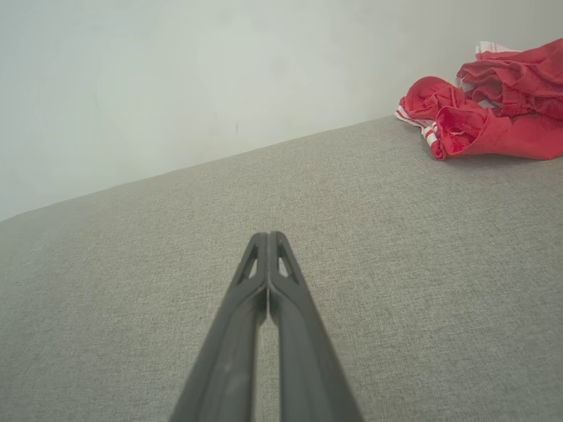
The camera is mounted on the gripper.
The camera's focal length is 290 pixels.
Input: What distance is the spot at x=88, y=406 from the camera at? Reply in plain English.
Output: Relative to the camera, the spot at x=88, y=406 sits at a depth of 16.7 centimeters.
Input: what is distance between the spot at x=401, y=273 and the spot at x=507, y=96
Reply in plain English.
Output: Measured point to point, the spot at x=401, y=273 and the spot at x=507, y=96 are 21.7 centimeters apart.
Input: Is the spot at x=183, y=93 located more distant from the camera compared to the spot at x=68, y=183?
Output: Nope.
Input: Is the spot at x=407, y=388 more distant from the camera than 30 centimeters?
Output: Nope.
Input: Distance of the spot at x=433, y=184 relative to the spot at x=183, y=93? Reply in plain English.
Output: Measured in 3D, the distance from the spot at x=183, y=93 to the spot at x=433, y=184 is 52.0 centimeters.
